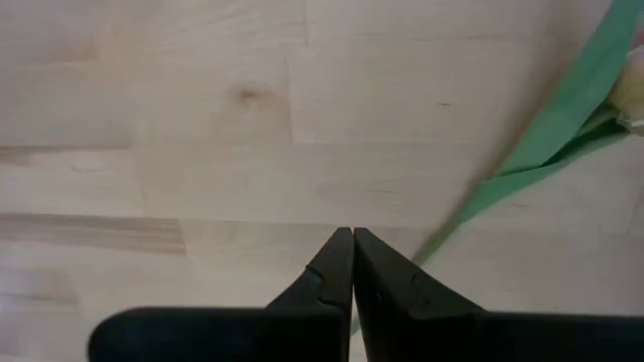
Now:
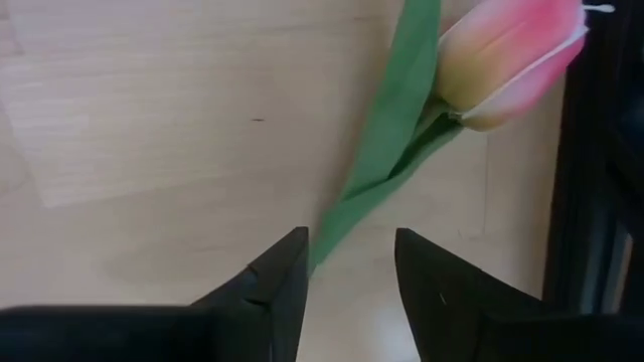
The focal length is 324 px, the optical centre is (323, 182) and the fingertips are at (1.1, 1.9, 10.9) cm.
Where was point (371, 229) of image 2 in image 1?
[513, 206]
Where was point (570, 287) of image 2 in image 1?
out of view
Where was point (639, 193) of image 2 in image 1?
out of view
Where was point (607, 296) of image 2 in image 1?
out of view
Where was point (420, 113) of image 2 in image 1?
[589, 113]
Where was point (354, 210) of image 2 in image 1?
[503, 187]
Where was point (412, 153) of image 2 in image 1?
[571, 147]
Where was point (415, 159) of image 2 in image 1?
[573, 153]
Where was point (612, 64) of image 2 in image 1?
out of view
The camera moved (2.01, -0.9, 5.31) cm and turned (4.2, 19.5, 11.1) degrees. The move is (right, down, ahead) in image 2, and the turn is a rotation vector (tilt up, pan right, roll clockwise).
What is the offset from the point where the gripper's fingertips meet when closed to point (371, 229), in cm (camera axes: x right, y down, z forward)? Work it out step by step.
Match in image 1: (513, 206)
Lens distortion: small
Corrected for the turn = (513, 206) rotated by (-4.2, -19.5, -11.1) degrees = (389, 203)
Parallax in y = 203 - 229 = -26 px
Pixels from centre = 203 - 182 = 21 px
Depth = (focal length × move down - pixels from centre × move ahead) / parallax = (324 × (-0.9) - 21 × 5.31) / (-26) = (-291.6 - 111.51) / (-26) = -403.11 / (-26) = 15.5 cm
Right of the camera = (x - centre x) × depth / focal length = (371 - 323) × 15.5 / 324 = 2.3 cm
Down from the camera = (y - centre y) × depth / focal length = (229 - 182) × 15.5 / 324 = 2.2 cm
From the fingertips = (right, down, depth) - fingertips = (2.3, 2.2, 15.5) - (1.1, 1.9, 10.9) = (1.2, 0.3, 4.6) cm
Between the fingers? no
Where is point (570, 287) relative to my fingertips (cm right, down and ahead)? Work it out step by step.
Match in image 1: out of view, so can't triangulate
Depth ≈ 17.4 cm
Right of the camera = (x - centre x) × depth / focal length = (570 - 323) × 17.4 / 324 = 13.3 cm
Down from the camera = (y - centre y) × depth / focal length = (287 - 182) × 17.4 / 324 = 5.6 cm
From the fingertips = (right, down, depth) - fingertips = (13.3, 5.6, 17.4) - (1.1, 1.9, 10.9) = (12.2, 3.7, 6.5) cm
Between the fingers? no
